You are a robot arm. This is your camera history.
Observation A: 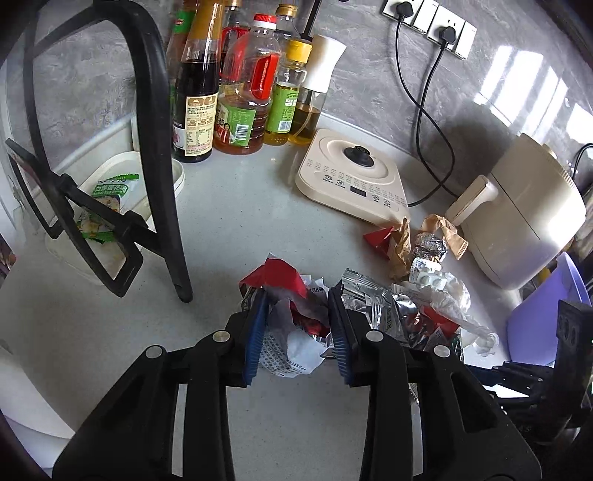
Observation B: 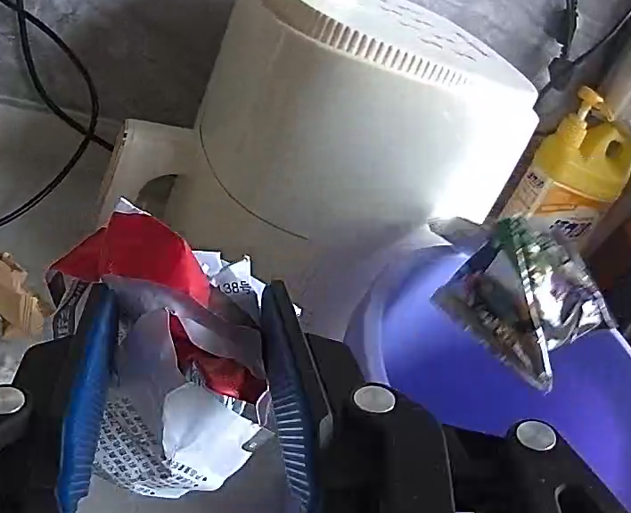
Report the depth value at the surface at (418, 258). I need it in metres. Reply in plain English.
By my estimate, the surface at (418, 258) is 0.289 m from the camera.
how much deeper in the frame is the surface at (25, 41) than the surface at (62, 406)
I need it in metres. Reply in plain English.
The additional distance from the camera to the surface at (25, 41), beyond the surface at (62, 406), is 0.328 m.
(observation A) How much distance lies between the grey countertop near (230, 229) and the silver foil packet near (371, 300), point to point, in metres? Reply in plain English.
The segment joining the grey countertop near (230, 229) and the silver foil packet near (371, 300) has a length of 0.153 m.
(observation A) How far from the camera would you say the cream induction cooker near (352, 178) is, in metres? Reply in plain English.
The cream induction cooker near (352, 178) sits 0.315 m from the camera.
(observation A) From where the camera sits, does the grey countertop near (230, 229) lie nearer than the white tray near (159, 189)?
No
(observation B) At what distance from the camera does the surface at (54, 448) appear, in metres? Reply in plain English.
Measured from the camera, the surface at (54, 448) is 0.070 m away.
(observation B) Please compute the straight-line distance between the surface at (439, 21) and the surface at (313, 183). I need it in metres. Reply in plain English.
The surface at (439, 21) and the surface at (313, 183) are 0.203 m apart.
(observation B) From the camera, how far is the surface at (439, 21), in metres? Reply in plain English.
The surface at (439, 21) appears at a camera distance of 0.401 m.
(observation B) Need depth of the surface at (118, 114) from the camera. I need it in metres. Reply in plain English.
The distance between the lens and the surface at (118, 114) is 0.486 m.
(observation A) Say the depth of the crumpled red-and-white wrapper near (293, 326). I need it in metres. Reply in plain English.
In camera coordinates, the crumpled red-and-white wrapper near (293, 326) has a depth of 0.102 m.
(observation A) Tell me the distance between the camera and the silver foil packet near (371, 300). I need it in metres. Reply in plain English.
Measured from the camera, the silver foil packet near (371, 300) is 0.182 m away.
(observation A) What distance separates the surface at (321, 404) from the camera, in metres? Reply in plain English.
The surface at (321, 404) has a depth from the camera of 0.143 m.
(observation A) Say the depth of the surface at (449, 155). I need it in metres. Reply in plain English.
By my estimate, the surface at (449, 155) is 0.391 m from the camera.
